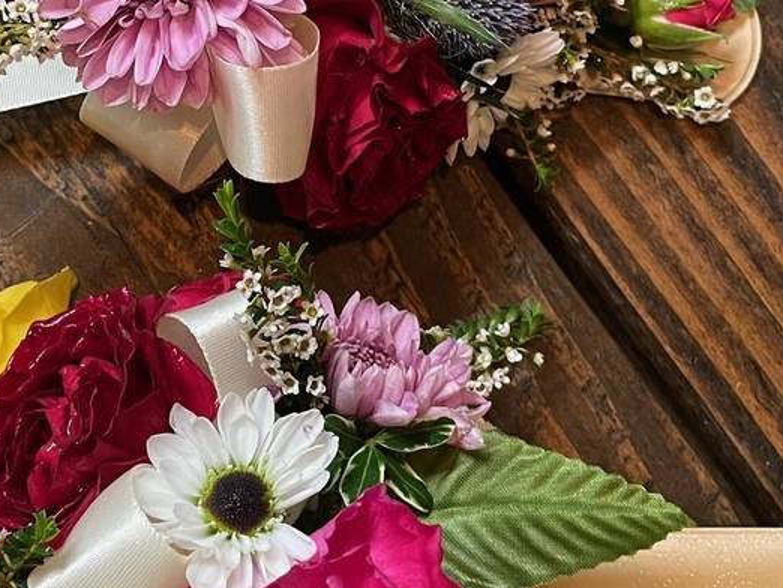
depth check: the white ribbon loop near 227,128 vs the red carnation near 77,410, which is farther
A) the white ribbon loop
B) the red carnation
A
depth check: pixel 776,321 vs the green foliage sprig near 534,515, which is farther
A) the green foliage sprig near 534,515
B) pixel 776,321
B
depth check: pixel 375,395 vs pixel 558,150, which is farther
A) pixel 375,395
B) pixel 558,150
B
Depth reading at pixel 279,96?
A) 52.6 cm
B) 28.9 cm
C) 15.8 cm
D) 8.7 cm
B
